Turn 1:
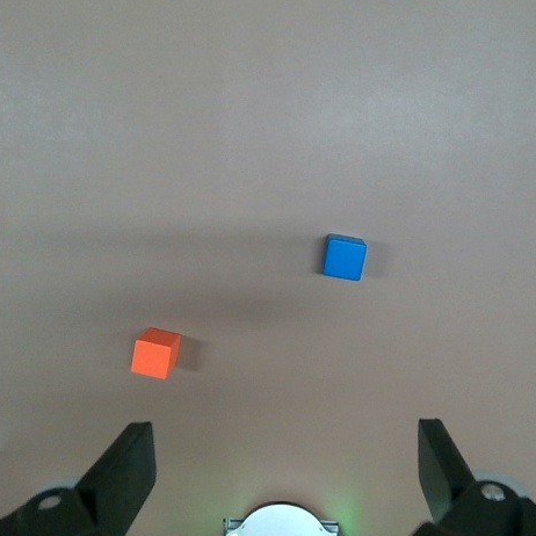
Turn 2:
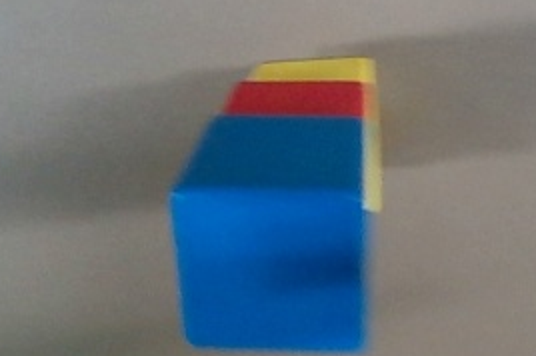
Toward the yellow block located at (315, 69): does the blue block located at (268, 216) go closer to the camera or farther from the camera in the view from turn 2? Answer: farther
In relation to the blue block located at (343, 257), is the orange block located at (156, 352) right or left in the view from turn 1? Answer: left
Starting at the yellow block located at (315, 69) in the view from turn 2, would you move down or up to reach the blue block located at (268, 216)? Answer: down
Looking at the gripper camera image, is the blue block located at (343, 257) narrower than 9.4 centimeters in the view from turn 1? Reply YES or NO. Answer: YES
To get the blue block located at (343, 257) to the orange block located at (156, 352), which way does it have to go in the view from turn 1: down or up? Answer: down
